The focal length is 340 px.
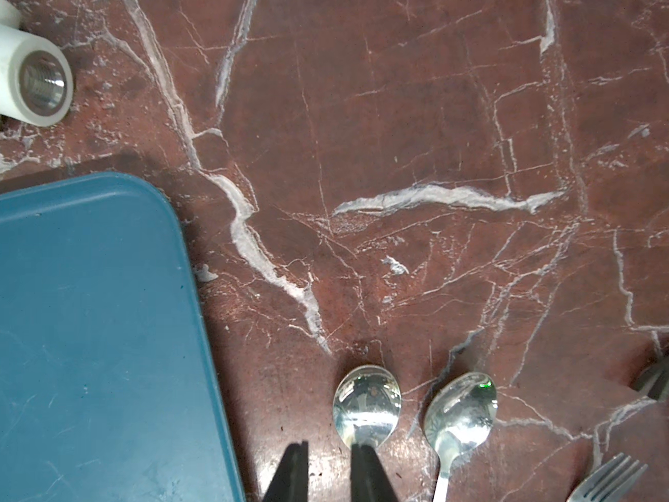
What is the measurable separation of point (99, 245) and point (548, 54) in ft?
0.880

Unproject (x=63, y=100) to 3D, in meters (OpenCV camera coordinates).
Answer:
(-0.143, -0.074, 0.182)

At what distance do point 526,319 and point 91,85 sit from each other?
27.1 cm

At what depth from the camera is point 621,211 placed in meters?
0.202

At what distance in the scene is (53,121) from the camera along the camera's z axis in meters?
0.179

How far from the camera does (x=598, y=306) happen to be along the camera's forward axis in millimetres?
201

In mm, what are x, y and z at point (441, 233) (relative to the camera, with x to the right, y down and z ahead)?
(60, -9, 197)

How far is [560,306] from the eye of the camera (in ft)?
0.655

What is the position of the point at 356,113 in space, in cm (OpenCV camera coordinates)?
(1.2, -7.1, 19.6)

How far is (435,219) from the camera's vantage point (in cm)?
19.7

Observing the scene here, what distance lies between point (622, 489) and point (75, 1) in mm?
396

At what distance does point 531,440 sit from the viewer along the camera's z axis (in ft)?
0.647

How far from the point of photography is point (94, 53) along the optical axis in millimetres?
189

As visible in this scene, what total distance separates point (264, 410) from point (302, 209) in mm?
108

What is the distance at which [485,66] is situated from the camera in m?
0.200

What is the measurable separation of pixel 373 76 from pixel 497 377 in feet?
0.573

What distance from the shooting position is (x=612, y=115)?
20.3 centimetres

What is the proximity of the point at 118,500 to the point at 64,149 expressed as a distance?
0.180 meters
